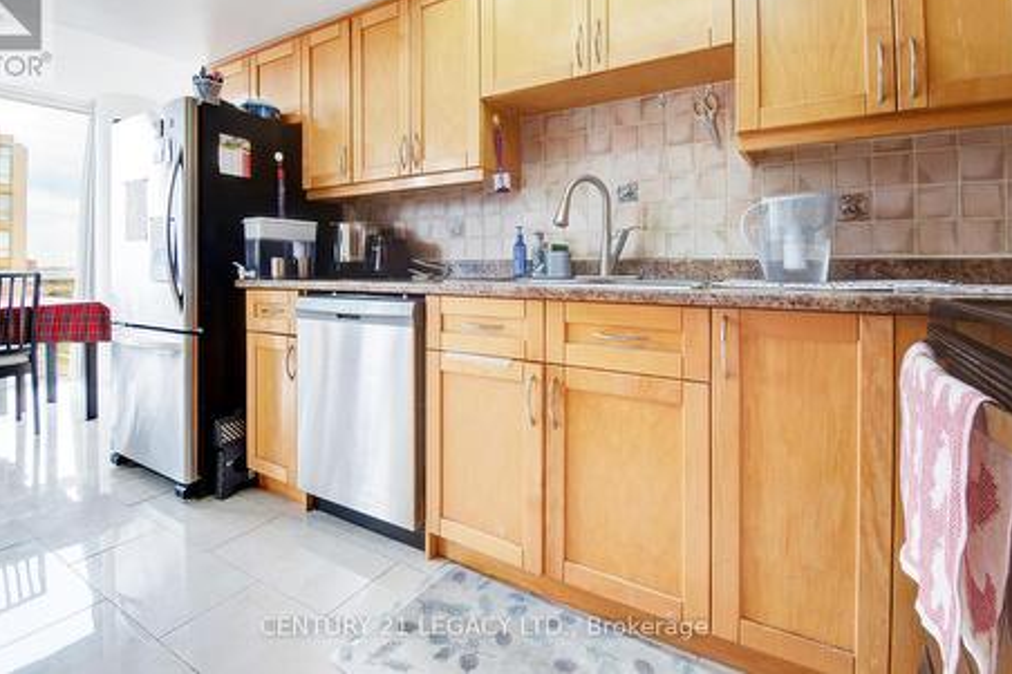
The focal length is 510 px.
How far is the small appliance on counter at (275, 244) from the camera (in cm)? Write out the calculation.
Endpoints: (243, 246), (316, 246)
True span ≈ 33.0 cm
Apparent span = 316 - 243 = 73 px
Distance from the camera = focal length * true span / apparent span = 510 * 33.0 / 73 = 230.5 cm
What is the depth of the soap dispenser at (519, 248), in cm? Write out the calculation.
Endpoints: (519, 226), (519, 277)
True span ≈ 22.1 cm
Apparent span = 277 - 226 = 51 px
Distance from the camera = focal length * true span / apparent span = 510 * 22.1 / 51 = 221.0 cm
